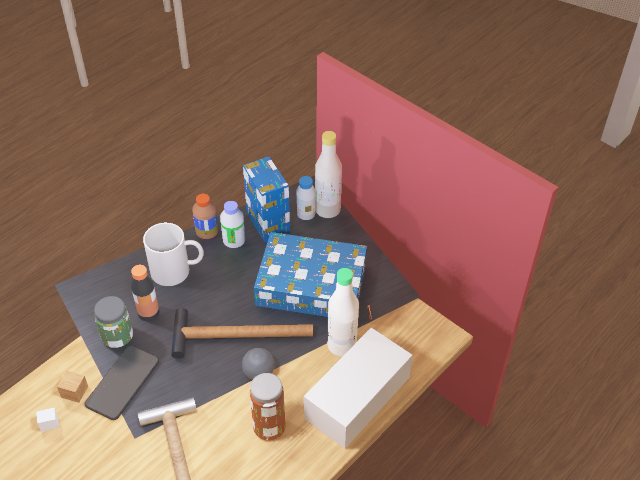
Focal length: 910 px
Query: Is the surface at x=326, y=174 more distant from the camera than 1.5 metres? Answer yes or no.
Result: Yes
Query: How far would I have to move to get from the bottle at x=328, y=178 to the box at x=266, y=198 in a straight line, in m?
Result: Just about 0.15 metres.
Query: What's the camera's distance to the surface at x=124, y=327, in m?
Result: That's 1.84 metres.
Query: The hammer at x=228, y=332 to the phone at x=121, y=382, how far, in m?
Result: 0.24 metres
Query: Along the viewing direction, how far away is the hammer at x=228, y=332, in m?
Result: The depth is 1.87 metres.
